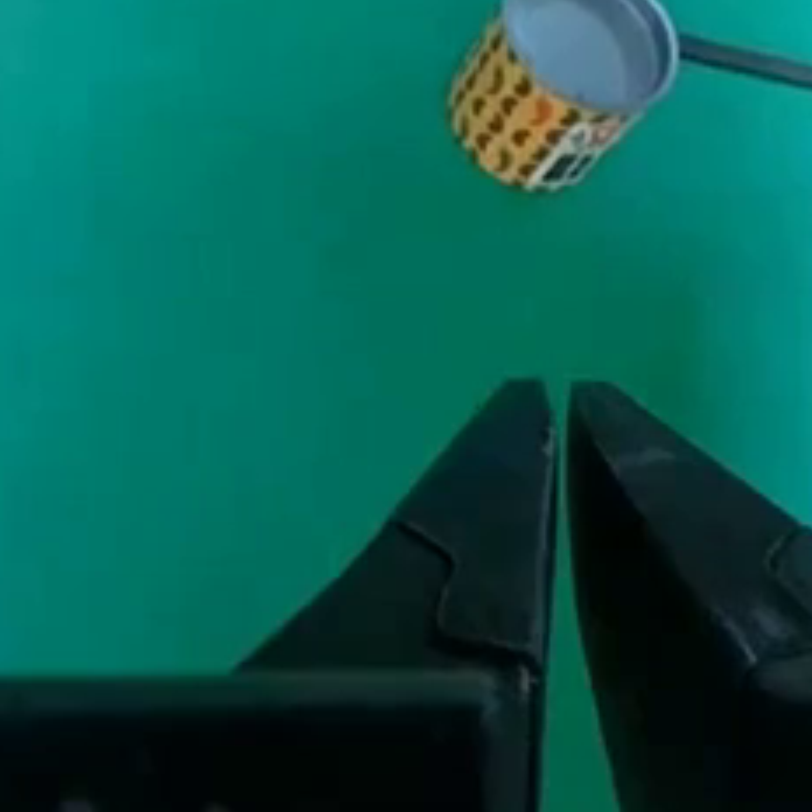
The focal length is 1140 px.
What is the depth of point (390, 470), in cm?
35.3
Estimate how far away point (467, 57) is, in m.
0.409
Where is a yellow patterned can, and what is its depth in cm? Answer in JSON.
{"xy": [568, 64], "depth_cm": 37.7}
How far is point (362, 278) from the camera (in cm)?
37.9
